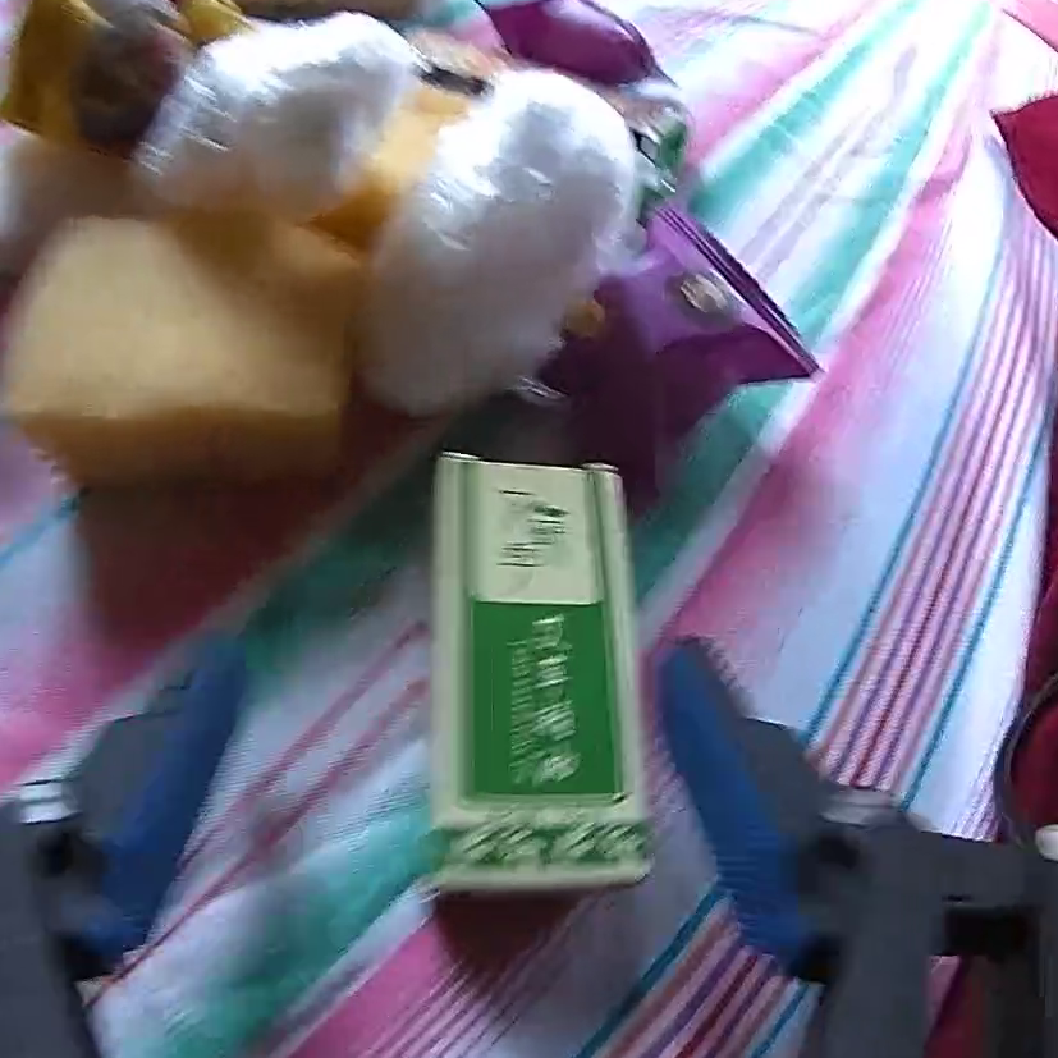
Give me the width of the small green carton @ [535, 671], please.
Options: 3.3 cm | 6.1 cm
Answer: 3.3 cm
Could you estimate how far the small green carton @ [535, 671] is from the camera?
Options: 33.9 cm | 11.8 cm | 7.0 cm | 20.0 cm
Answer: 11.8 cm
